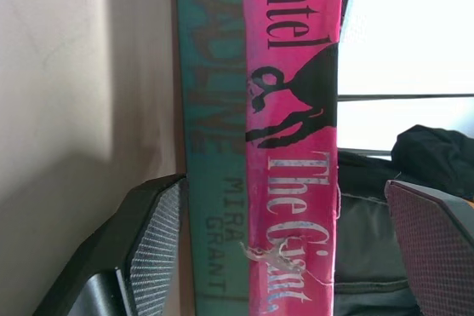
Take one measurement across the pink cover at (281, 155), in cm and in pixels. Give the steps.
True size ≈ 3.0 cm
Edge pixels: (247, 155), (336, 155)
Size in the image = 336 - 247 = 89 px
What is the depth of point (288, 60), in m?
0.106
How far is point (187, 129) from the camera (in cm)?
12.8
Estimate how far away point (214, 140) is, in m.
0.125
